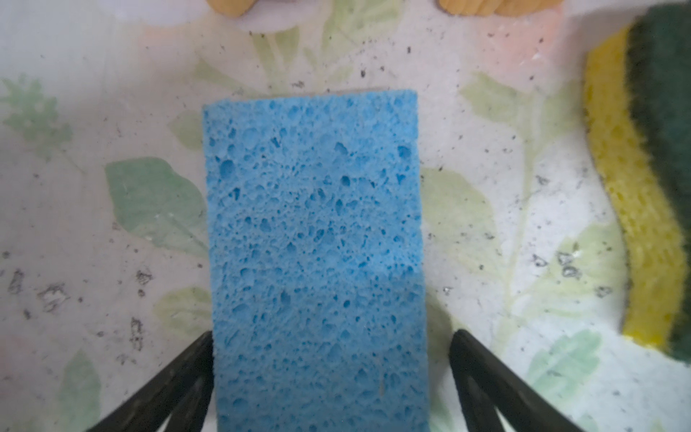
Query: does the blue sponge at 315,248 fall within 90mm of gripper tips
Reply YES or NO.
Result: YES
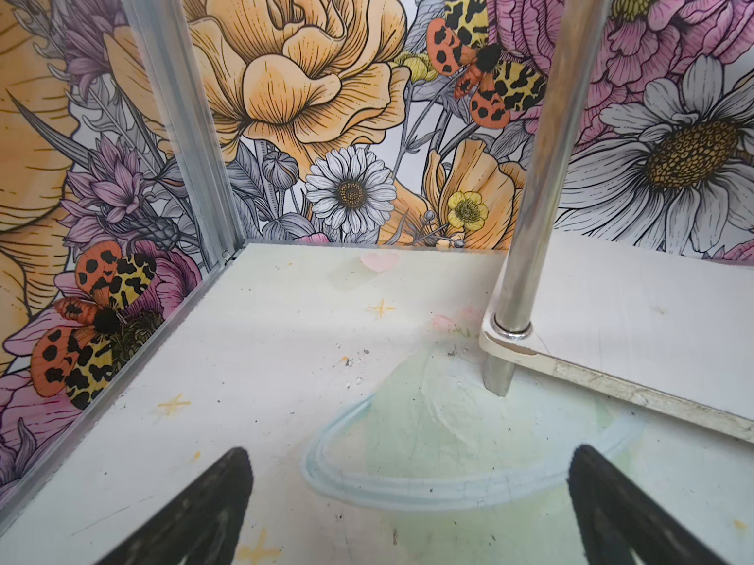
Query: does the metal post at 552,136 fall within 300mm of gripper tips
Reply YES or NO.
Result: YES
